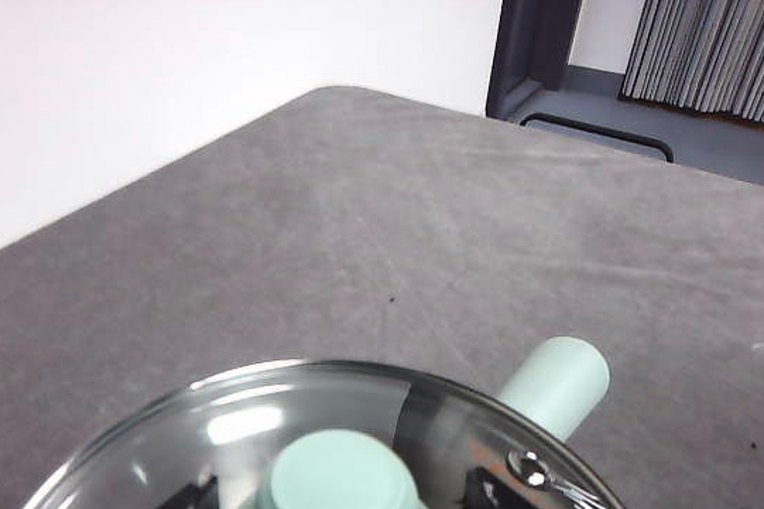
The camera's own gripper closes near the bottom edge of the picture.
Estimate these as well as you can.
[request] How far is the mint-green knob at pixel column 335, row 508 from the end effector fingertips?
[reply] 0.6 cm.
